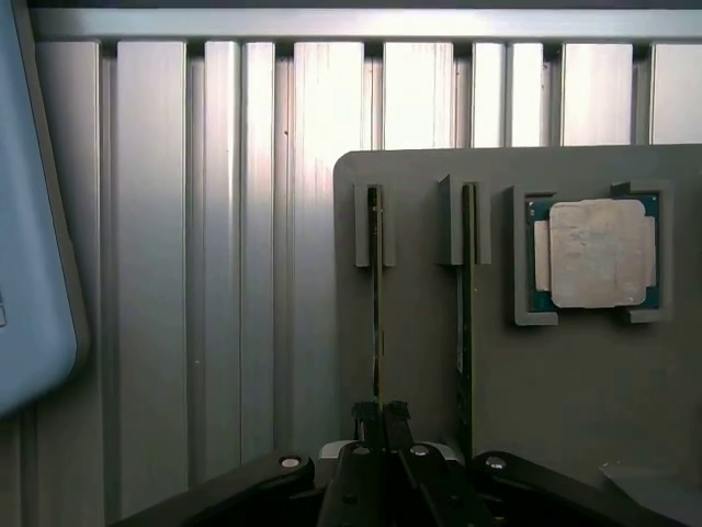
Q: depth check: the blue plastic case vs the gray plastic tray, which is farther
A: the gray plastic tray
